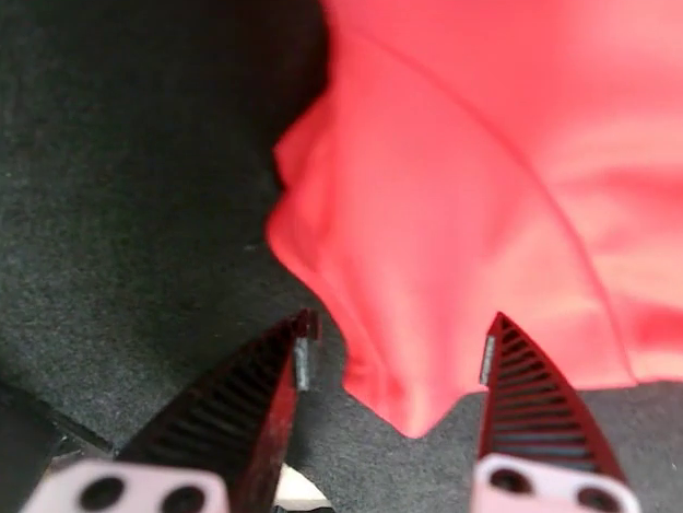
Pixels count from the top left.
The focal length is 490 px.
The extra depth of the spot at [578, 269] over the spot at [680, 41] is 3.6 centimetres.
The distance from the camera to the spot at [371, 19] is 11.6 centimetres.
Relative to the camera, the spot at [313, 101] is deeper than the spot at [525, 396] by 3.1 centimetres.
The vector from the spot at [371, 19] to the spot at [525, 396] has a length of 8.9 centimetres.
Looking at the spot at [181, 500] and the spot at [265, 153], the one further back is the spot at [265, 153].
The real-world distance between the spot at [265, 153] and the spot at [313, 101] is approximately 2.1 centimetres.
